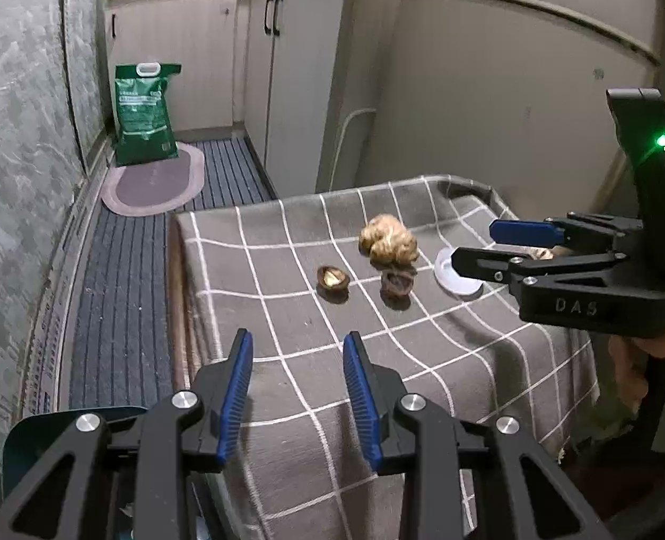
Which is at less depth: the striped floor mat at pixel (124, 277) or the dark shell at pixel (397, 285)?
the dark shell

The crumpled brown paper ball at pixel (389, 242) — depth?
approx. 22.7 cm

Does the light nut shell at pixel (333, 278) appear closer to the camera than the fridge at pixel (511, 91) in this picture? Return a boolean.
true

what depth is the green bag at pixel (142, 113) at
approx. 99.9 cm

Depth check: is the oval rug at pixel (153, 184) in front of the spot at pixel (41, 249) from the camera's point of view? Return a boolean.
false

What distance separates the spot at pixel (258, 90) from the camera?
approx. 101.6 cm

How far back from the lens is the spot at pixel (446, 89)?
approx. 36.1 cm

